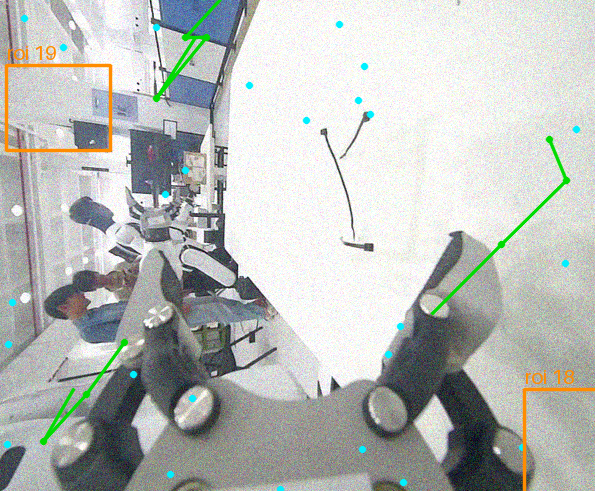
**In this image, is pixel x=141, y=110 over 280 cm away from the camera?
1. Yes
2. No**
1. Yes

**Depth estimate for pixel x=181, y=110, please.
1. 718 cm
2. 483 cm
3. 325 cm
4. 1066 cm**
2. 483 cm

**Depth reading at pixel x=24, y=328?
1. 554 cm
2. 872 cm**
1. 554 cm

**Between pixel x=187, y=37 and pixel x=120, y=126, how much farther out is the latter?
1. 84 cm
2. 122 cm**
2. 122 cm

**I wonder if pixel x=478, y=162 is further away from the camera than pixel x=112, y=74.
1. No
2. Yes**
1. No

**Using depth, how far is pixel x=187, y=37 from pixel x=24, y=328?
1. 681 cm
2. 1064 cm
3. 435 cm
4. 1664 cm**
1. 681 cm

